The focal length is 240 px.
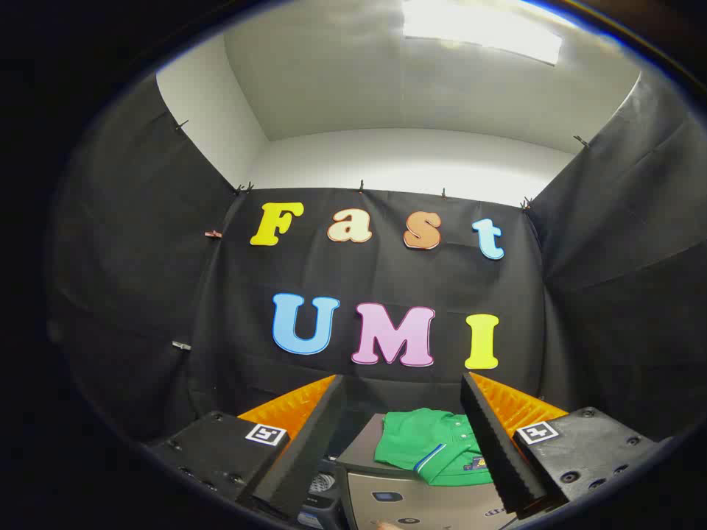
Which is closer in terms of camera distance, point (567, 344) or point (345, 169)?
point (567, 344)

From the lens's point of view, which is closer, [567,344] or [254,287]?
[567,344]

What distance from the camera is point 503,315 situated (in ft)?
3.042

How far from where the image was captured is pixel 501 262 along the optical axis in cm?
105.9

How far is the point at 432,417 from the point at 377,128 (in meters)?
2.696

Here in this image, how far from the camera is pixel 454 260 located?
3.673 ft

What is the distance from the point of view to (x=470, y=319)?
0.963 m

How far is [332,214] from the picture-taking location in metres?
1.367

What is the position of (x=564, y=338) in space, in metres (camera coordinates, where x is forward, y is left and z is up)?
(0.681, -0.871, -0.363)

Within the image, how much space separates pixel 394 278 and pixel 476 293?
1.325ft

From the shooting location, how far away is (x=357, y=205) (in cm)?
138.1

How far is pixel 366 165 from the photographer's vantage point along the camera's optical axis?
5.901 ft

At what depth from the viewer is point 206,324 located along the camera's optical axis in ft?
3.724

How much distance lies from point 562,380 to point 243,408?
1473 millimetres

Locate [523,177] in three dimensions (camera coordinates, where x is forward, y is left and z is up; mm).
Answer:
(1489, -1327, 858)

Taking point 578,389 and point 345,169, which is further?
point 345,169

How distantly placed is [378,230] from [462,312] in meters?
0.647

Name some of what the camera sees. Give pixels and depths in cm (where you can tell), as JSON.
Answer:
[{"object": "shirt", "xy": [434, 450], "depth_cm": 29.7}, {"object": "washer", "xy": [415, 505]}]
